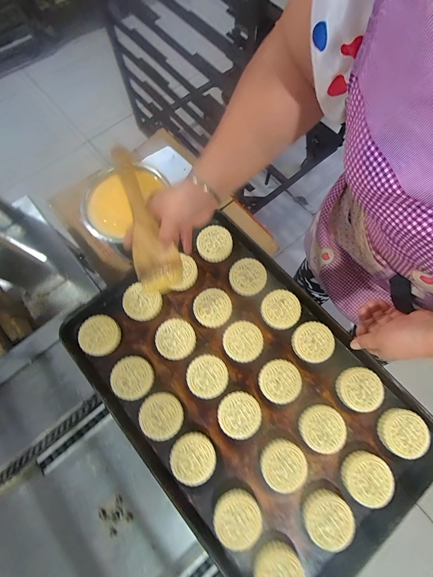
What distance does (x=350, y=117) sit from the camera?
0.853 ft

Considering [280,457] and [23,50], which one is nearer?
[280,457]

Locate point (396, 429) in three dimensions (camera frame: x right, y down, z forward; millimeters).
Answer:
(292, 229, 452)

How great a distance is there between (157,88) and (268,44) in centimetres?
125.1

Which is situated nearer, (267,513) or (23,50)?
(267,513)

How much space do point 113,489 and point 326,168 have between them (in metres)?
1.592

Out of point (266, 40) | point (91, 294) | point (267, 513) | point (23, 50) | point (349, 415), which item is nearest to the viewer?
point (266, 40)

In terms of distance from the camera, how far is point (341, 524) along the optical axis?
0.420 m

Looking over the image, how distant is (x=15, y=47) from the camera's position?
1.857 metres

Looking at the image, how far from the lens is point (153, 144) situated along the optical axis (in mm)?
864

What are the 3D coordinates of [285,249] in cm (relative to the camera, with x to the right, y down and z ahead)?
(33.7, -19.1, 135.1)

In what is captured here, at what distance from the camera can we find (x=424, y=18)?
0.536 feet

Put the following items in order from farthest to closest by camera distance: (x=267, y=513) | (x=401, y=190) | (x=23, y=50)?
(x=23, y=50)
(x=267, y=513)
(x=401, y=190)

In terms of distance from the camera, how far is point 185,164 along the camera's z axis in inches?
32.26

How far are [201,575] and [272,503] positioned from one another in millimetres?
148

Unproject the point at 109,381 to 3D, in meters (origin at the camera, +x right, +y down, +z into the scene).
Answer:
(-0.192, 0.167, 0.499)

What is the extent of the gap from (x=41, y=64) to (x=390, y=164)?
2.704 m

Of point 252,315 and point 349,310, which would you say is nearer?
point 252,315

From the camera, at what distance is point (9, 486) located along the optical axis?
0.479m

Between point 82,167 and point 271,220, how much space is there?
117.9 cm

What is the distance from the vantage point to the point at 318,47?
0.236 metres

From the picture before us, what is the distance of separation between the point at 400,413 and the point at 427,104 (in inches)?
18.20

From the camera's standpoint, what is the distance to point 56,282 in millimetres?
594
